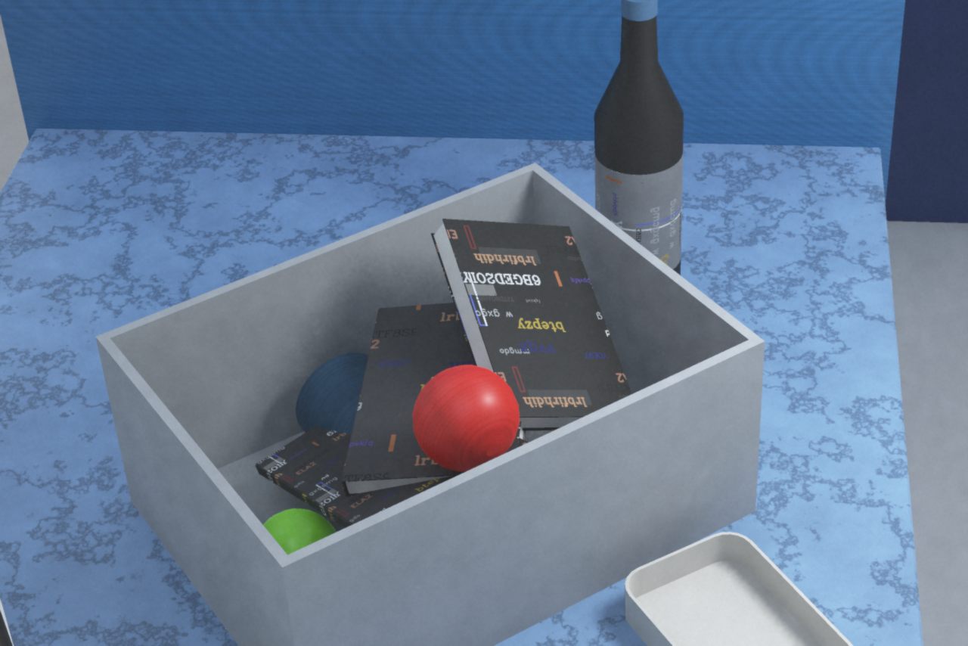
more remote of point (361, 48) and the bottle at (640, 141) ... Point (361, 48)
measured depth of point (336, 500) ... 1.41 m
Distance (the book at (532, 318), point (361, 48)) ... 0.54 m
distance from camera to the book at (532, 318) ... 1.46 m
